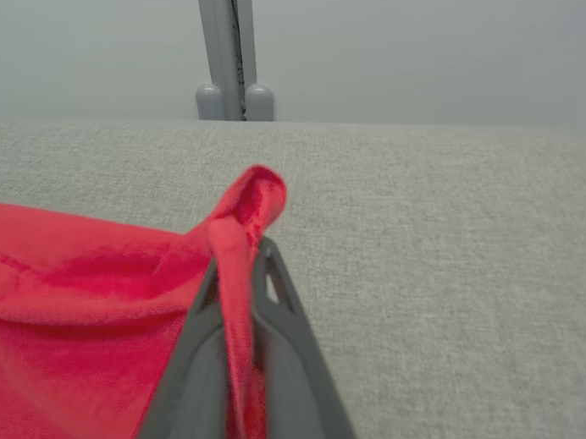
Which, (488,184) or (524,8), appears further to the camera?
(524,8)

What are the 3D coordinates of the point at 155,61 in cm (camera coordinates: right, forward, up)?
(-18.5, 53.9, 21.3)

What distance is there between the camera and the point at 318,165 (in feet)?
0.834

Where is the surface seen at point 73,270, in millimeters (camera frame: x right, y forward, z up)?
(-100, 176, -23)

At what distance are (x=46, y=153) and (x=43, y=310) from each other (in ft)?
0.474

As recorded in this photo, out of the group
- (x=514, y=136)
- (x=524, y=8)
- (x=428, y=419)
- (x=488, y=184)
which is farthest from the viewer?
(x=524, y=8)

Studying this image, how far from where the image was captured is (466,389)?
15.3 cm

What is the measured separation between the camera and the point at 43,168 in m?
0.249

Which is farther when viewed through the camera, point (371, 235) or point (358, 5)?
point (358, 5)

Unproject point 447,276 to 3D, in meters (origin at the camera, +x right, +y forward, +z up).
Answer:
(0.068, 0.189, -0.025)

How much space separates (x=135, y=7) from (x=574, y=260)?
20.33 inches

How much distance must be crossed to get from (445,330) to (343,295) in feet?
0.138

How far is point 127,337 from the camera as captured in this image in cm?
15.5

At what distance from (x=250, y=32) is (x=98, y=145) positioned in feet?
0.995

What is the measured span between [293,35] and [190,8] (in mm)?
128

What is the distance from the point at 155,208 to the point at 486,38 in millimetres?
443

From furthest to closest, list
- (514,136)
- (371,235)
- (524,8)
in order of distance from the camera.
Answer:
(524,8), (514,136), (371,235)

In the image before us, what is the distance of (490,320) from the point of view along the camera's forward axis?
0.175 meters

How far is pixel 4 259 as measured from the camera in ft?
0.607

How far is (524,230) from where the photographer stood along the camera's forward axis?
0.696 feet

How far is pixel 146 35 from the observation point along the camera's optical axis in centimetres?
51.5

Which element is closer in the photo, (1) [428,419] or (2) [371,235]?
(1) [428,419]

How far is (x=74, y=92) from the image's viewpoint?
58.3 cm
